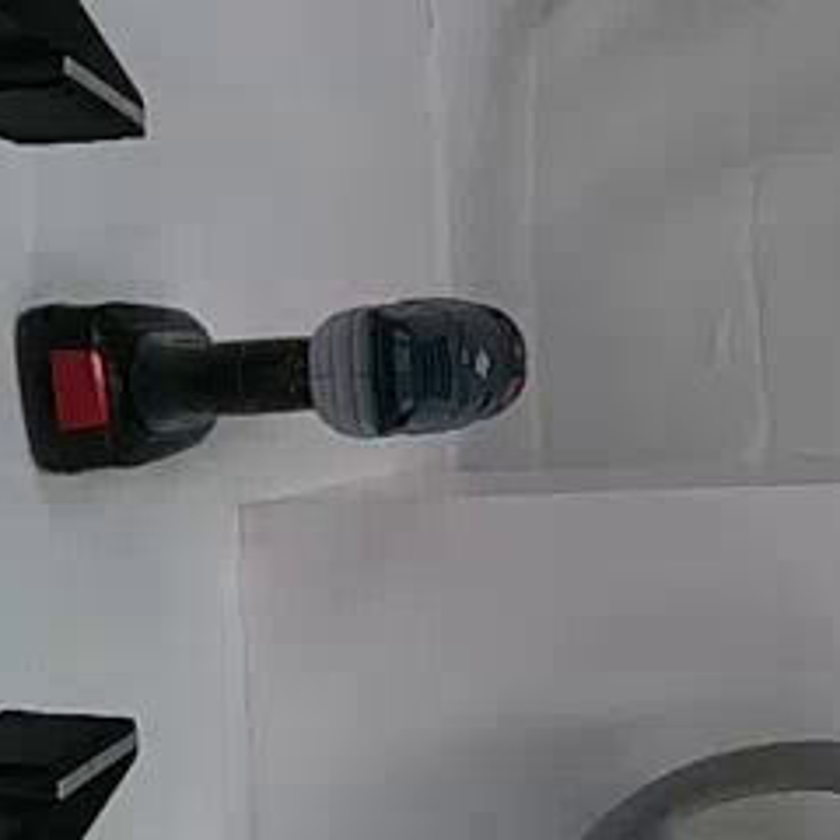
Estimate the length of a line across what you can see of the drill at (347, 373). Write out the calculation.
True span ≈ 18.7 cm
Opposite edges: (23, 390), (526, 365)
Span in pixels = √((526 - 23)² + (390 - 365)²) = 504 px
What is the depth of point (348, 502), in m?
0.424
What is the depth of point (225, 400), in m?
0.276
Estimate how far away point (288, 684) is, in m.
0.418
